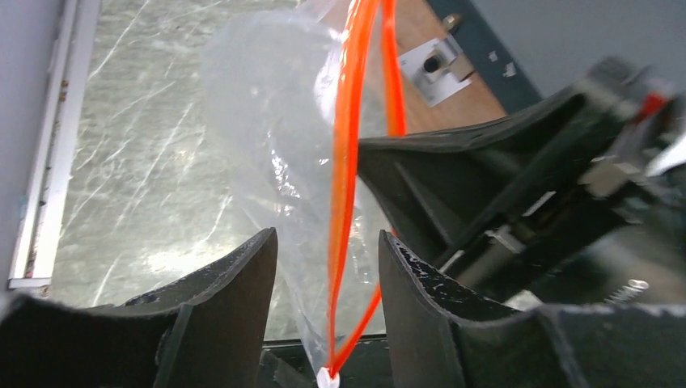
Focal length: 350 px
Along the camera's viewing axis, the surface at (509, 141) is 11.7 cm out.
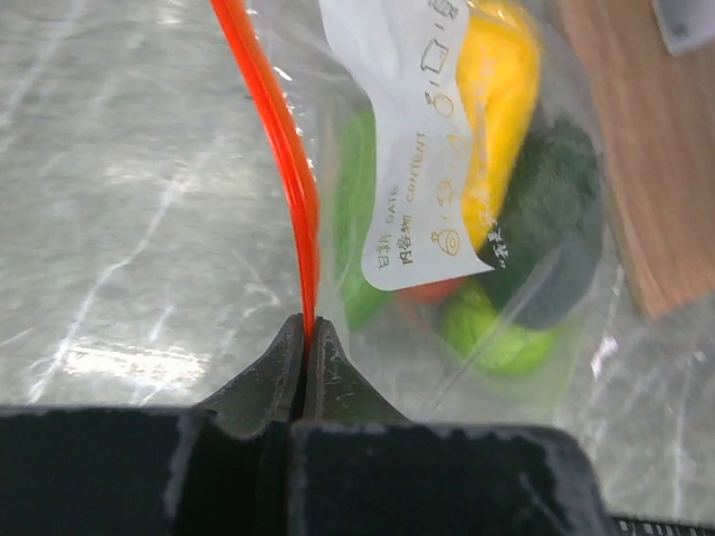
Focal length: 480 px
Along the camera's viewing axis, the surface at (442, 221) is 18.4 cm out.
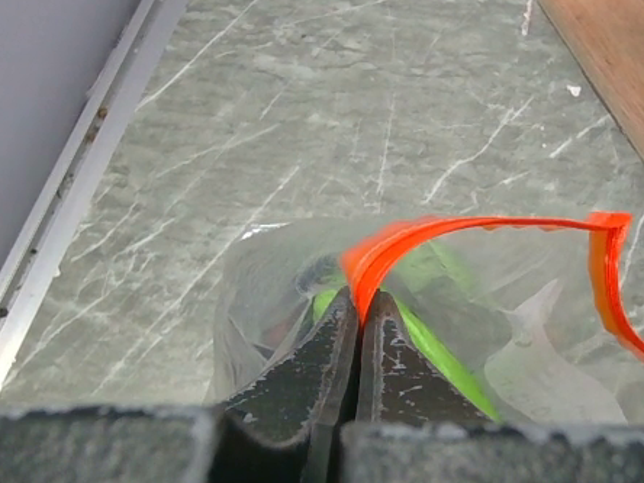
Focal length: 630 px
Along the camera's viewing axis, the surface at (70, 164) is 48.3 cm out.
